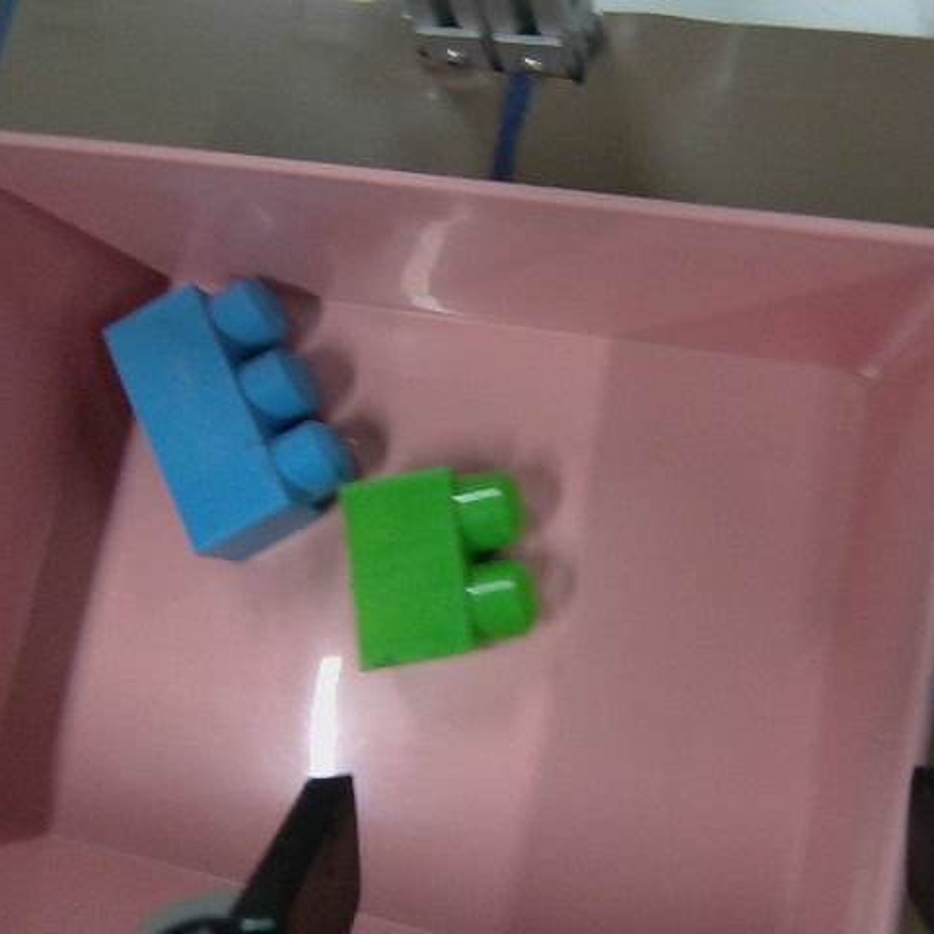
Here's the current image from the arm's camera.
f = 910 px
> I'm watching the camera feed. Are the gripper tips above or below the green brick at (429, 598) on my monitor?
below
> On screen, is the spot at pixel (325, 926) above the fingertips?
no
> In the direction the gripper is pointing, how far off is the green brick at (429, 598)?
5.4in
